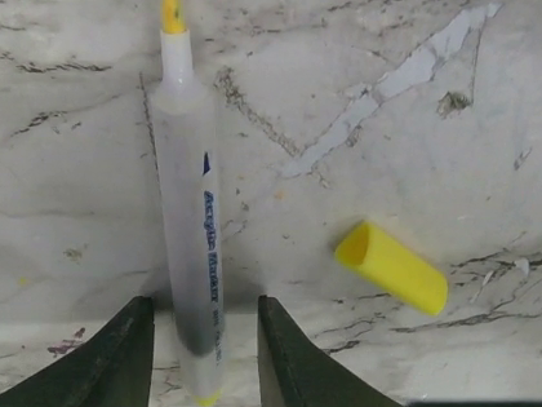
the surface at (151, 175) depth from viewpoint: 12.5cm
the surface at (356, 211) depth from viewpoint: 13.8cm
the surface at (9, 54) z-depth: 10.6cm
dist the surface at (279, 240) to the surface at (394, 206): 2.9cm
